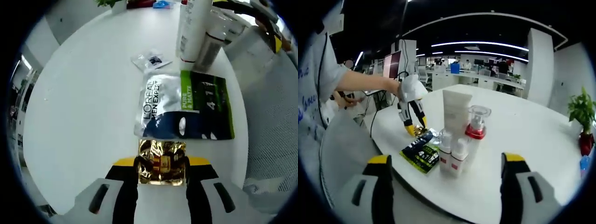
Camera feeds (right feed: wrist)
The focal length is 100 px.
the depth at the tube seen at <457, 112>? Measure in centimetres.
18.1 centimetres
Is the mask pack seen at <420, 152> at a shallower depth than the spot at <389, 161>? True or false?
false
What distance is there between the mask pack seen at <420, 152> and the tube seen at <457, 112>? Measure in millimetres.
176 millimetres
